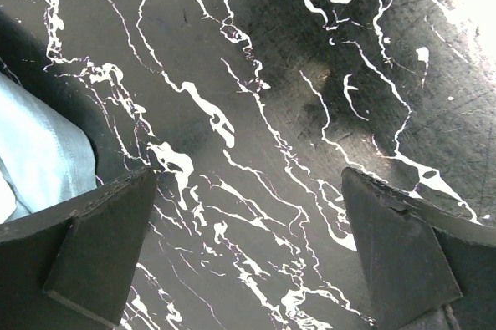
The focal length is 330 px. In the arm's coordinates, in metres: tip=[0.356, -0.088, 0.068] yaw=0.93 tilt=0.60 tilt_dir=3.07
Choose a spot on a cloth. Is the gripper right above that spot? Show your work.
Cloth: at (43, 154)
Spot straight below the gripper: (283, 132)
Error right in the picture: about -0.190 m
Error up in the picture: about -0.038 m
Picture right, in the arm's axes = (cos(yaw), sin(yaw)) = (cos(0.93), sin(0.93)) = (0.598, 0.802)
Picture up, in the arm's axes = (-sin(yaw), cos(yaw)) = (-0.802, 0.598)
Move = error right * picture right + error up * picture up = -0.190 * (0.598, 0.802) + (-0.038) * (-0.802, 0.598) = (-0.083, -0.175) m
Goal = tip + move = (0.356, -0.088) + (-0.083, -0.175) = (0.273, -0.263) m
Distance to move = sqrt((-0.083)^2 + (-0.175)^2) = 0.194 m
Lined up (within 0.02 m)? 0.194 >= 0.02, so no
